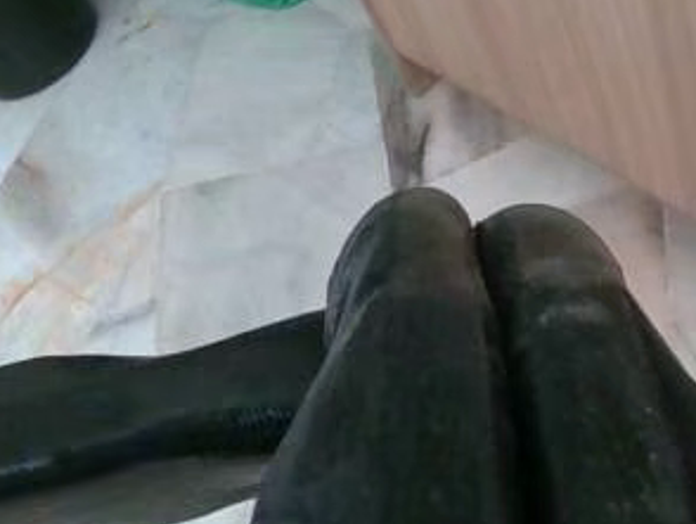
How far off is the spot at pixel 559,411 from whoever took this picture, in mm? 60
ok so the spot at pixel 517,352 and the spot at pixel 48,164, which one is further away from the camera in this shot spot at pixel 48,164
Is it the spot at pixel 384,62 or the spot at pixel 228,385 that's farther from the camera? spot at pixel 384,62
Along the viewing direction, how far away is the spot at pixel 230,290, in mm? 1093
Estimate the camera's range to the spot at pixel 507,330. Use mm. 69
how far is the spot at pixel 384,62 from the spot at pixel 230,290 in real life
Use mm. 345
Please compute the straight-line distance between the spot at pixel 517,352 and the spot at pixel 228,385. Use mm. 46
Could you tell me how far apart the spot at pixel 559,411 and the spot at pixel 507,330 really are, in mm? 10
